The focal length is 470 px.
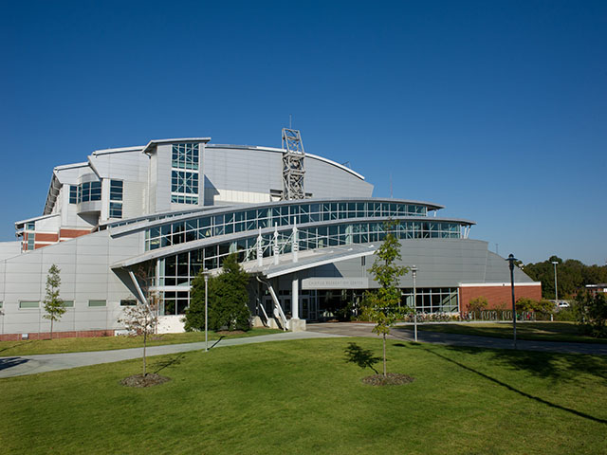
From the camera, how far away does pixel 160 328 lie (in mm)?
31984

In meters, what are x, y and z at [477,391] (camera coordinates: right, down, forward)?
(4.55, 4.28, 12.35)

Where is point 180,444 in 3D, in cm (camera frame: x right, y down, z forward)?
(-261, 461, 1005)

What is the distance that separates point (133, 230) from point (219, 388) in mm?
23652

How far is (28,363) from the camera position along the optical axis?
19.1 metres

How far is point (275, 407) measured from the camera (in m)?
12.3

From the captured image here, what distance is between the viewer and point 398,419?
10.7 m

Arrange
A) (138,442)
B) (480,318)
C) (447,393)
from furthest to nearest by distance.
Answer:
1. (480,318)
2. (447,393)
3. (138,442)

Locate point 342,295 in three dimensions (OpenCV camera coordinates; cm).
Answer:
(352, 607, 4228)

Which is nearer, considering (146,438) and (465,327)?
(146,438)

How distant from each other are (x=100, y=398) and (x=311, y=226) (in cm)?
2975

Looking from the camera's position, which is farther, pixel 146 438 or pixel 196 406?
pixel 196 406

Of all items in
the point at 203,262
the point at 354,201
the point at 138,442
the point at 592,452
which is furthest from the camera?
the point at 354,201

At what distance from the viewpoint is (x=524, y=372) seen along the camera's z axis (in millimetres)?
13938

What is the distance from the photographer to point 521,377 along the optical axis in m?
13.3

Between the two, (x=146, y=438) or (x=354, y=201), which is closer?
(x=146, y=438)

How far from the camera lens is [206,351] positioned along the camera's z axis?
20.7 m

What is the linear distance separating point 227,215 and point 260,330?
42.1ft

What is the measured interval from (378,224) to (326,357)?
30654 millimetres

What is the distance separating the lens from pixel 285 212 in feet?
150

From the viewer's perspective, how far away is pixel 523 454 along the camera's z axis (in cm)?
829

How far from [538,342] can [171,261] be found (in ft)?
77.7

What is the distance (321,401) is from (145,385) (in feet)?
19.3
